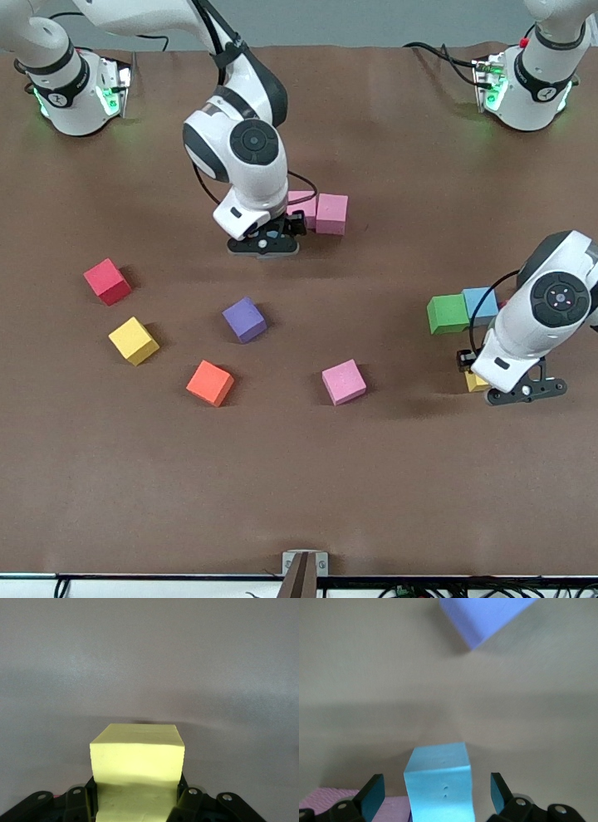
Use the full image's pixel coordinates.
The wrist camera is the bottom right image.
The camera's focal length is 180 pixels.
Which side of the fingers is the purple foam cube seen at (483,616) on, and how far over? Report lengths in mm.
37 right
